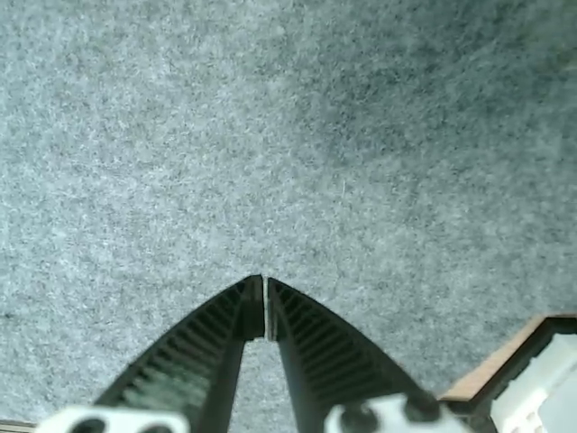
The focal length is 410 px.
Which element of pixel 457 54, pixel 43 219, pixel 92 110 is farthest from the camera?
pixel 43 219

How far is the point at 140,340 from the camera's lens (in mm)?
222

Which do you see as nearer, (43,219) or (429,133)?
(429,133)

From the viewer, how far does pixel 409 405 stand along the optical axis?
0.078 metres

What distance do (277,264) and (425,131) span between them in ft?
0.293

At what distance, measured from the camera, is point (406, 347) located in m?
0.202

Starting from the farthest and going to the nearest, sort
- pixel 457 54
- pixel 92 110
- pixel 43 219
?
pixel 43 219
pixel 92 110
pixel 457 54

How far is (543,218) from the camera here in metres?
0.171

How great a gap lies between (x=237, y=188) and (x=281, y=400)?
0.399ft

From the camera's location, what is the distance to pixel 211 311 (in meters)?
0.113

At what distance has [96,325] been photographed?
0.222 meters

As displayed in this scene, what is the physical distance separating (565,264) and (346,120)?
0.113m

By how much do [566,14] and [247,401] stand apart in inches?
9.06

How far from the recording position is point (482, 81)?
0.519 ft

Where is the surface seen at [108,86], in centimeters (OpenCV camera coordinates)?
(-7.7, -5.7, 17.7)

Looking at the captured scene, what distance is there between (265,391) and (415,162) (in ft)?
0.475

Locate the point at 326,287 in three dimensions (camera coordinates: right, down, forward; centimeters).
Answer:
(1.9, 3.4, 19.7)

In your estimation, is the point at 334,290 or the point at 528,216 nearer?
the point at 528,216

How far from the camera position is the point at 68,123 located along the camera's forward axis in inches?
7.28

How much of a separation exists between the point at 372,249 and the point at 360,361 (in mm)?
99

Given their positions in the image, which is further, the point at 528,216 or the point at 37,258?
the point at 37,258

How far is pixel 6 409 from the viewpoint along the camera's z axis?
0.816ft

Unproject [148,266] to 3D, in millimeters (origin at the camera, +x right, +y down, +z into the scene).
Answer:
(-70, 25, 205)
